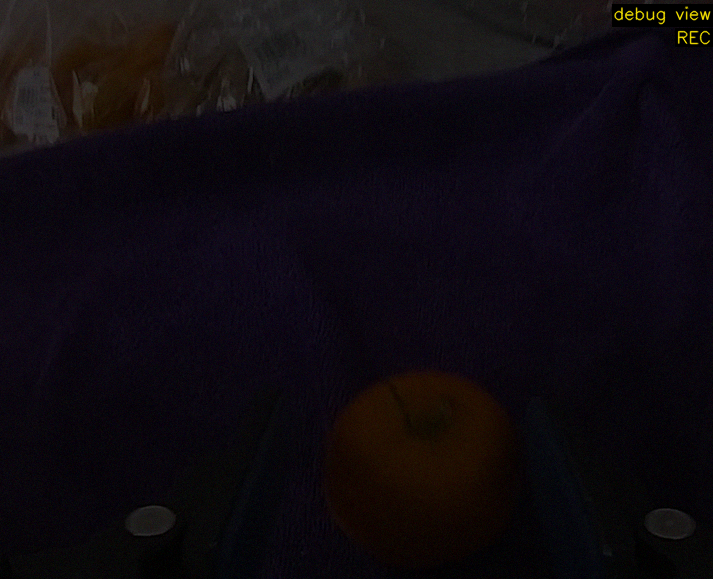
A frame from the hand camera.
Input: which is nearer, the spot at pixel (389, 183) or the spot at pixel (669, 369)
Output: The spot at pixel (669, 369).
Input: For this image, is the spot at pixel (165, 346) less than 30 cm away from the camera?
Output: Yes.
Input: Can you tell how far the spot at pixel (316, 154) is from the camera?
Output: About 21.9 cm.
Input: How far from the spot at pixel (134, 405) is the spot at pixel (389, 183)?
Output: About 11.3 cm.
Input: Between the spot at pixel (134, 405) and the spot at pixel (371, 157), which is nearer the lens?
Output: The spot at pixel (134, 405).
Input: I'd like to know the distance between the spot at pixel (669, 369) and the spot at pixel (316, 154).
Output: About 13.9 cm.
